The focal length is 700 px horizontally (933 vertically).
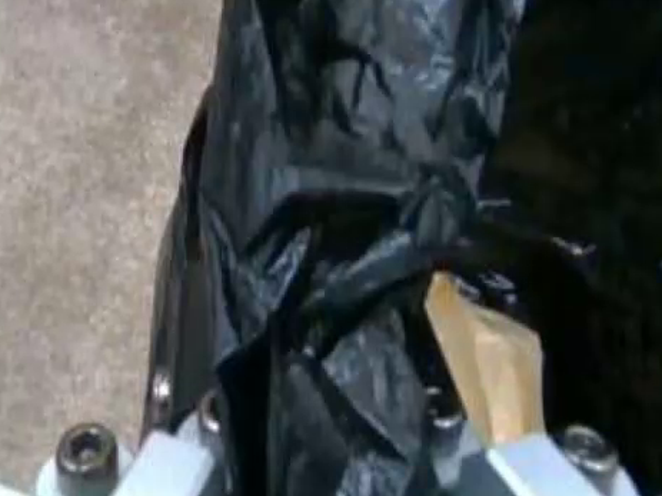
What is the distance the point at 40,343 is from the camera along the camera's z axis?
1.352 feet

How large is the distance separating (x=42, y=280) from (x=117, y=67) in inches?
6.19

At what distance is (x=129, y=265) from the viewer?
0.45 meters

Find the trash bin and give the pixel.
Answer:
(393, 20)

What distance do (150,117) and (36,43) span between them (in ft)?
0.35

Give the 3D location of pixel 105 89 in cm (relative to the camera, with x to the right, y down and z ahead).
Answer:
(-17.3, -9.2, 51.5)

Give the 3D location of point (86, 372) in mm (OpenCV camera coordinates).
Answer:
(-151, 57, 412)

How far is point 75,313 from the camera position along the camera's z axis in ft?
1.40

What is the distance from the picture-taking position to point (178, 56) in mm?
545

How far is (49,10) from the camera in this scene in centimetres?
54.0

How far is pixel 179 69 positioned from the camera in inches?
21.23

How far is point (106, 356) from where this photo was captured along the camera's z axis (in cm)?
41.9

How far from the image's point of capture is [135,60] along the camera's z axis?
0.54 meters

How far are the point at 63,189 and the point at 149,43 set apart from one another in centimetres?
12.8
